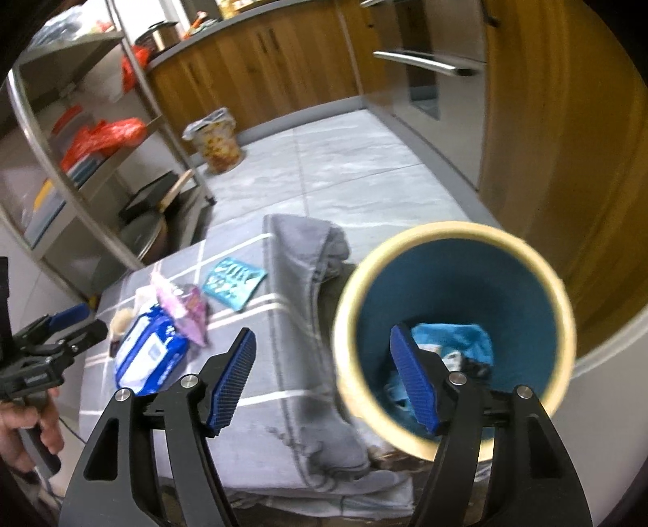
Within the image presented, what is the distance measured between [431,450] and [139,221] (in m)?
0.874

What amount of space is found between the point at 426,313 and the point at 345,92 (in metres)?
1.347

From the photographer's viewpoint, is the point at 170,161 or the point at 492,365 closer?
the point at 492,365

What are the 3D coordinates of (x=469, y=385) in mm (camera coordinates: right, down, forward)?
(49, 39, 67)

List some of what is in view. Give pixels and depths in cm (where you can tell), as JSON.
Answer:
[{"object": "orange bag", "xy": [105, 136]}, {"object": "blue-and-white packet", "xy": [150, 353], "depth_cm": 26.3}, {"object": "teal blister pack", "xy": [235, 280], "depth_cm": 34.0}, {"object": "pink wrapper", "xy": [178, 304], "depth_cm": 28.2}, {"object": "grey cloth", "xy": [292, 284], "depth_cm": 38.2}, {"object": "patterned bag", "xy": [217, 142], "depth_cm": 103.2}]

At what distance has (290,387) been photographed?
242mm

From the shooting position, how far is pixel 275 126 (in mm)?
1284

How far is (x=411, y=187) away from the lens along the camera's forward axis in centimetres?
73.6

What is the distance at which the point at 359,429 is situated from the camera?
383mm

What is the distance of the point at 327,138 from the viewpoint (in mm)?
1100

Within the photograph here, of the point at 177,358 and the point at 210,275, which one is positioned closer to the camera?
the point at 177,358

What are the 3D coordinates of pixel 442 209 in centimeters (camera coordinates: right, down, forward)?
(33.9, -16.7, 64.6)

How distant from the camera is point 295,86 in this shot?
1112mm

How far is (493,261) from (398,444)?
237 millimetres

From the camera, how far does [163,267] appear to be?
429 mm

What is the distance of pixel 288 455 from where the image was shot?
0.634ft

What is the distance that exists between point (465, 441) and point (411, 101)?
34.95 inches

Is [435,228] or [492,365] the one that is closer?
[435,228]
